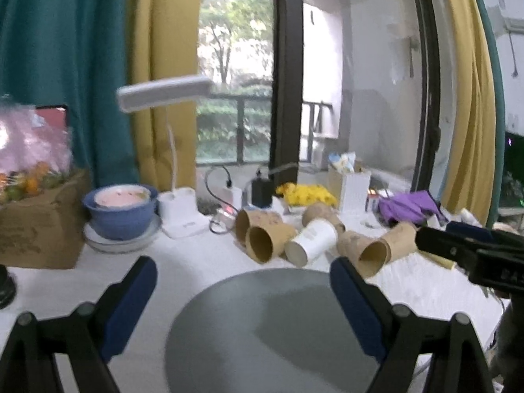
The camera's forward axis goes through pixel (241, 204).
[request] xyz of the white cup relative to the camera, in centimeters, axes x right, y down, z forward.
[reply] (12.0, 7.8, 39.7)
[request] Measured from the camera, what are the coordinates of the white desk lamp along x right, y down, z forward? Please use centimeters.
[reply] (-13.7, 3.7, 52.3)
